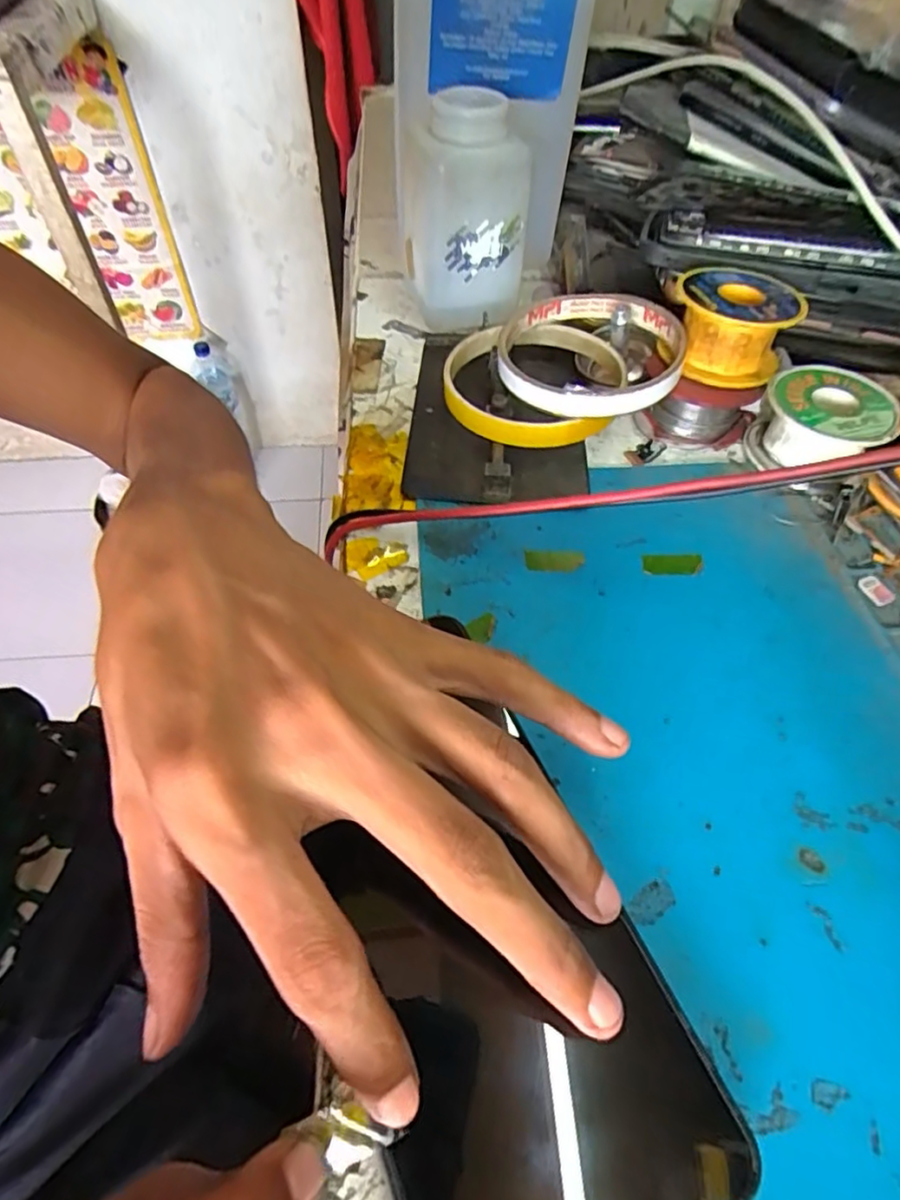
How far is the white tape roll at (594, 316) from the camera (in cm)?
27.7
